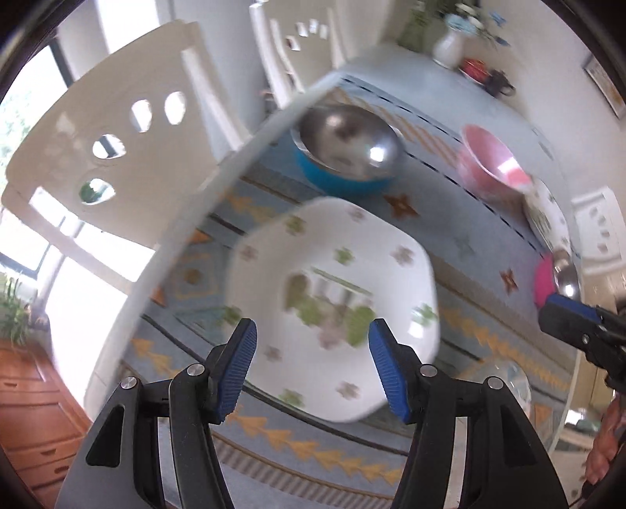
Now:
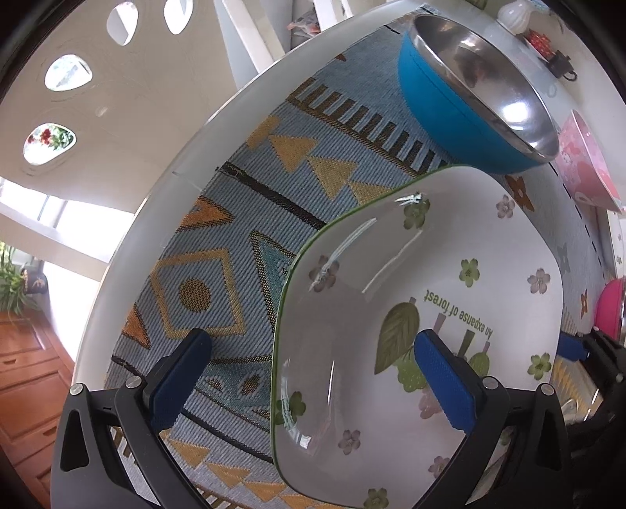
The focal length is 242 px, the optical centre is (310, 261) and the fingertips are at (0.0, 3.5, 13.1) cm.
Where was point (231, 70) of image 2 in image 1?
[210, 150]
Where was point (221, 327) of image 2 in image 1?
[207, 292]
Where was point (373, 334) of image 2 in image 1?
[278, 289]
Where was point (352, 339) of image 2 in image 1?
[269, 292]
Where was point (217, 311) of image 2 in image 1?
[205, 284]
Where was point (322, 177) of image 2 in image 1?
[255, 216]
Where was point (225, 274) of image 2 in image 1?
[210, 265]
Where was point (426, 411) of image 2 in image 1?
[324, 342]
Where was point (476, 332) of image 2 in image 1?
[353, 292]
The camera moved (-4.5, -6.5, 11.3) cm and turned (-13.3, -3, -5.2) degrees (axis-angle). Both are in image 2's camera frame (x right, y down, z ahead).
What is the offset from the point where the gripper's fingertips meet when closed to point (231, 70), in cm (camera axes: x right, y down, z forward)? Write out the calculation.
In image 1: (210, 150)
Lens distortion: too large to triangulate
Estimated depth: about 13.1 cm
Right of the camera: about -6.0 cm
Down from the camera: about -14.2 cm
Offset = (right, down, depth) - fingertips = (-6.0, -14.2, 13.1) - (0.0, 3.5, 13.1) = (-6.0, -17.7, 0.0) cm
Would the fingertips close on that exact spot? no
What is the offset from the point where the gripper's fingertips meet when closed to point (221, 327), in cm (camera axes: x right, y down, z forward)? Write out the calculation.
In image 1: (207, 292)
Lens distortion: small
Without the rotation = (207, 292) rotated by (13.3, 3, 5.2) degrees = (222, 227)
Disparity in y = 227 - 327 = -100 px
Pixels from centre = 227 - 261 = -34 px
Depth = (focal length * move down - pixels from centre * move ahead) / disparity = (242 * (-6.5) - (-34) * 11.3) / (-100) = (-1573 - (-384.2)) / (-100) = -1188.8 / (-100) = 11.9 cm
Right of the camera: about -4.8 cm
Down from the camera: about 3.5 cm
Offset = (right, down, depth) - fingertips = (-4.8, 3.5, 11.9) - (0.0, 3.5, 13.1) = (-4.8, 0.0, -1.2) cm
Would the fingertips close on that exact spot? maybe
